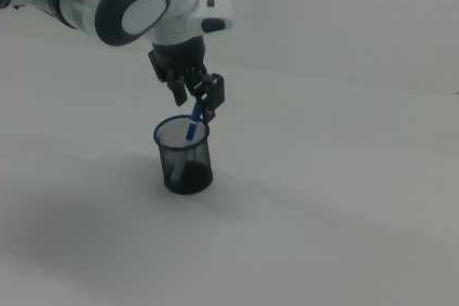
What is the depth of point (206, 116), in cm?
102.1
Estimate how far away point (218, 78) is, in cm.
95.0
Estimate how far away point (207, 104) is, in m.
0.982
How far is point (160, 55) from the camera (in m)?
0.940
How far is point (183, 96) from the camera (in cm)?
107.0
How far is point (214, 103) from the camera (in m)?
0.973
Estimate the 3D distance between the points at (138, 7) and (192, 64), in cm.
17.7
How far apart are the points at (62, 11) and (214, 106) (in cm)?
27.9
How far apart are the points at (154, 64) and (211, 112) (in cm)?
11.7
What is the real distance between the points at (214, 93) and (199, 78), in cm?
3.1
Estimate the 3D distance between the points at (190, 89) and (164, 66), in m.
0.059
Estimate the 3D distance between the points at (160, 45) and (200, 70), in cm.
7.6
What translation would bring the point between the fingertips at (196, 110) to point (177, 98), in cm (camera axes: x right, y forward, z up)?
-2.9, 0.6, 1.9
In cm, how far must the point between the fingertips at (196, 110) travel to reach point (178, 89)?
4.5
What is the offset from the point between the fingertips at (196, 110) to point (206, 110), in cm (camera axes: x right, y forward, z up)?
1.5, -4.6, 0.1
